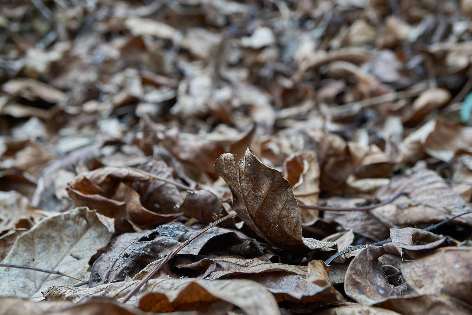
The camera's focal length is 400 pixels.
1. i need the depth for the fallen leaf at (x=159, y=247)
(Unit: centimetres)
About 20.8cm
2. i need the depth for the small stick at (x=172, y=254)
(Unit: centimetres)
About 19.6cm
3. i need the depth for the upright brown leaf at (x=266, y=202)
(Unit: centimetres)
About 19.8cm
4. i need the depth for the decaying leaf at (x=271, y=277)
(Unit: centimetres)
About 18.6cm
